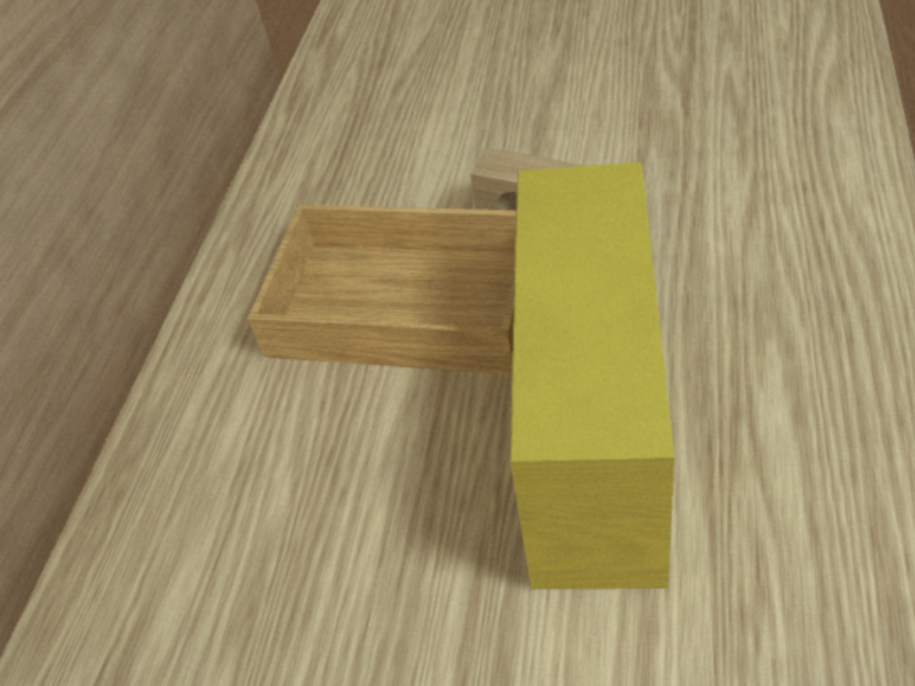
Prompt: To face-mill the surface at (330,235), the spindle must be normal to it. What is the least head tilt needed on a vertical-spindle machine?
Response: 90 deg

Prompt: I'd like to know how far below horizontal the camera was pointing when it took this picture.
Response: 48 deg

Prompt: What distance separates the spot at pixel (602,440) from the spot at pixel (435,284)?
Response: 262 millimetres

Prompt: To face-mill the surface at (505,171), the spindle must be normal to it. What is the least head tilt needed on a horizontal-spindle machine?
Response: 89 deg

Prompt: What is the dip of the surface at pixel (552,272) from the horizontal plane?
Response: 0 deg

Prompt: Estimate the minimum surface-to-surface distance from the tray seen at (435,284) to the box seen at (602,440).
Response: 4 millimetres

